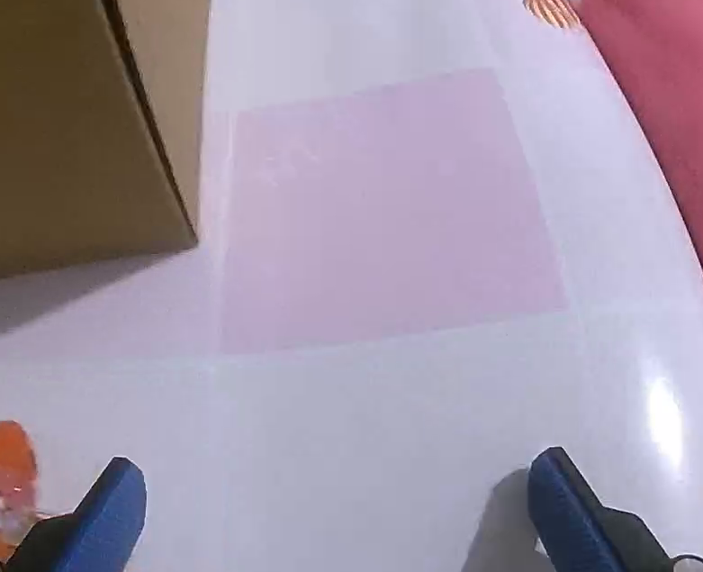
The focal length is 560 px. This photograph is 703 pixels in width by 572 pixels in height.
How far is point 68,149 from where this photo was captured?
0.380ft

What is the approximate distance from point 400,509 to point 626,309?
79 millimetres

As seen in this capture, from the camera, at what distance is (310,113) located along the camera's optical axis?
186 millimetres

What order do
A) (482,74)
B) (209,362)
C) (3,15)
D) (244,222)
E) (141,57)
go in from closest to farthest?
(3,15) < (141,57) < (209,362) < (244,222) < (482,74)

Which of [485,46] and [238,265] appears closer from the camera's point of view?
[238,265]

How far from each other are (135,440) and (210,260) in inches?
2.21

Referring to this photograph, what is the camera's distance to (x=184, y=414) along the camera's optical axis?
136mm

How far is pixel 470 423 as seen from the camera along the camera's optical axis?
0.424 feet

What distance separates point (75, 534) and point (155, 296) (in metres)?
0.085

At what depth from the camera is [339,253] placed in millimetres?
157

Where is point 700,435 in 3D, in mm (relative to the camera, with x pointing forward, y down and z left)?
(117, 37, -89)

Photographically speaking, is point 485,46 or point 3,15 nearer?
point 3,15

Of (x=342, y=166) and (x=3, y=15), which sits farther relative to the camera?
(x=342, y=166)

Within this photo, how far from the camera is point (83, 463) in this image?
13.0 centimetres

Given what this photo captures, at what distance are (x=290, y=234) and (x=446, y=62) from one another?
0.091m

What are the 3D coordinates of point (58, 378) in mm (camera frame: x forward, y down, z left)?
(142, 26, 84)

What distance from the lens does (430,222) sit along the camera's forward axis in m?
0.158

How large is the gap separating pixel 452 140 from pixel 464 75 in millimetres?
34

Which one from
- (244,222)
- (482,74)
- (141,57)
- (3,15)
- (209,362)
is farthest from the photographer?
(482,74)

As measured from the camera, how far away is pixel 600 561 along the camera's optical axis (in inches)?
2.98

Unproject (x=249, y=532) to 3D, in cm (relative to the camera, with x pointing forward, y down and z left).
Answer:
(12.2, 5.9, 2.4)

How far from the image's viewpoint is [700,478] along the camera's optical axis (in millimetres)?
112

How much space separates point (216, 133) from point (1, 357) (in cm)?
10.4
